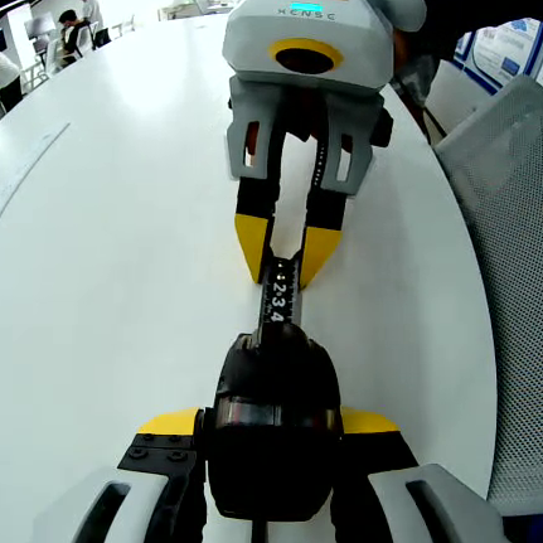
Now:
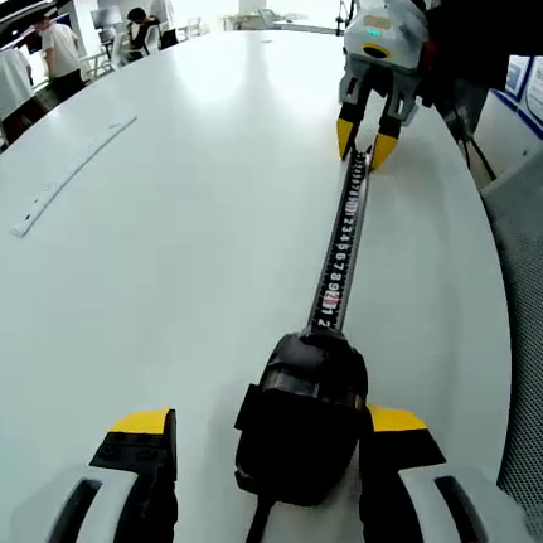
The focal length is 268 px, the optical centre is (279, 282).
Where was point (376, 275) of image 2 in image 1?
hidden
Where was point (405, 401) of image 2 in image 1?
[383, 386]
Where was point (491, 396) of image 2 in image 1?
[472, 365]
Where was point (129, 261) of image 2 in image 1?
[75, 282]
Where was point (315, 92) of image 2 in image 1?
hidden
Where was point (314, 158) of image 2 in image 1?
hidden
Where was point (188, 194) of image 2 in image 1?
[126, 199]
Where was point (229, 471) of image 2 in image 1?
hidden
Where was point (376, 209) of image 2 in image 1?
hidden
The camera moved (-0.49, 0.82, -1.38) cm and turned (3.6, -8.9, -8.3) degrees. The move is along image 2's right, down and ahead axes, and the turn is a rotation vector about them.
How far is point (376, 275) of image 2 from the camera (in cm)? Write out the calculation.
Same point in image 1: hidden, so can't triangulate
Depth by eye ≈ 21.2 cm
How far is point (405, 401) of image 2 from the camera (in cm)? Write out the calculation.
Same point in image 1: (383, 386)
Lens distortion: too large to triangulate
Depth by eye ≈ 16.0 cm
